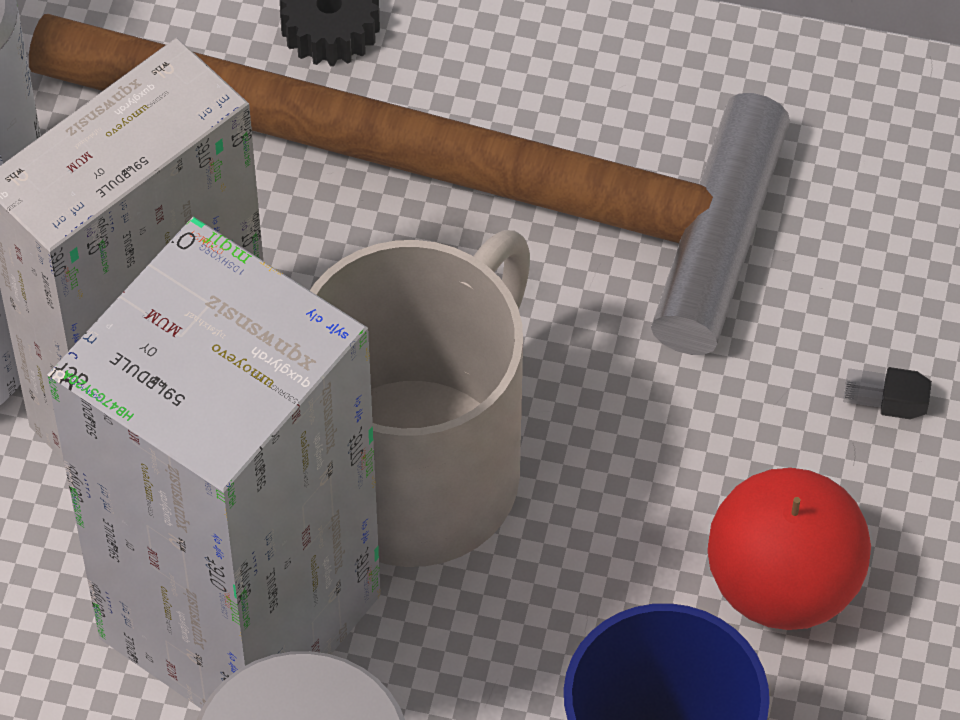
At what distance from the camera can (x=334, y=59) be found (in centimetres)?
150.0

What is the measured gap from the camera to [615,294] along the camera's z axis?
4.750ft

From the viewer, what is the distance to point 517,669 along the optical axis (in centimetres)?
136.4

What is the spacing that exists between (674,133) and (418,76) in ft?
0.36

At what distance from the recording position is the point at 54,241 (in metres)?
1.25

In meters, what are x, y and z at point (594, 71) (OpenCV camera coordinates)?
(0.047, -0.119, 1.503)

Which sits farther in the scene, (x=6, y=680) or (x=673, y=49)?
(x=673, y=49)

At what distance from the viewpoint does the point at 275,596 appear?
1.28 m

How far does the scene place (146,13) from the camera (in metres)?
1.52

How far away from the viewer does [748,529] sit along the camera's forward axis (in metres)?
1.34

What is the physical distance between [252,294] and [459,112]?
296mm

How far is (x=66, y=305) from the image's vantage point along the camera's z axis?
128.6 centimetres

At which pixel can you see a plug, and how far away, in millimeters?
(889, 391), 1410 millimeters

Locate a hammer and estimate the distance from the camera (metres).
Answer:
(502, 164), 1.451 metres

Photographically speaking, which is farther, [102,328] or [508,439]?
[508,439]

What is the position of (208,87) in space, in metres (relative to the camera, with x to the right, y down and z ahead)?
(-0.096, -0.096, 1.287)

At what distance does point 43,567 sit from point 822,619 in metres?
0.29

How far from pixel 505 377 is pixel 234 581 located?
0.14 metres

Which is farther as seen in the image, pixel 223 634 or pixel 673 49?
pixel 673 49
